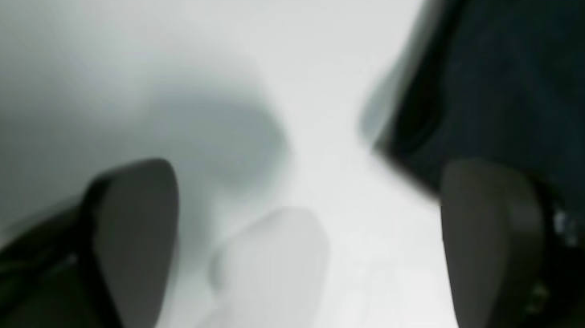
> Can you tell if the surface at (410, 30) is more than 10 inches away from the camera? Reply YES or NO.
NO
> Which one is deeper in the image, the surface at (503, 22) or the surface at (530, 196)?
surface at (503, 22)
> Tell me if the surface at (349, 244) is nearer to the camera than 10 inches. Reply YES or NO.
YES
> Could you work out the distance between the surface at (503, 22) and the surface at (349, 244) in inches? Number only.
5.1
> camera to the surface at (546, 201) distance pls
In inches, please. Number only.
2.8
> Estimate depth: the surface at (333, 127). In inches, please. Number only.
6.7
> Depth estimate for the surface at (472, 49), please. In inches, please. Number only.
7.6
